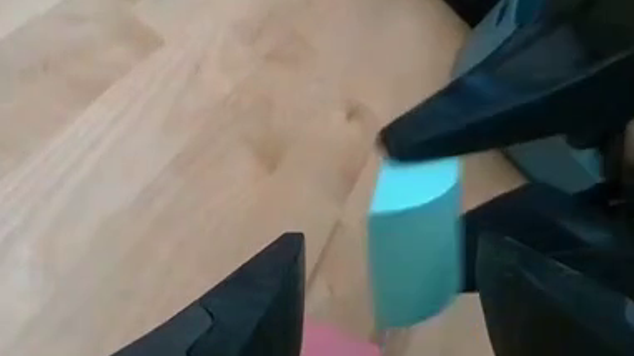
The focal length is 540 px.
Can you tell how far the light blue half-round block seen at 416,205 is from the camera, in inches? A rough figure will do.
approx. 4 in
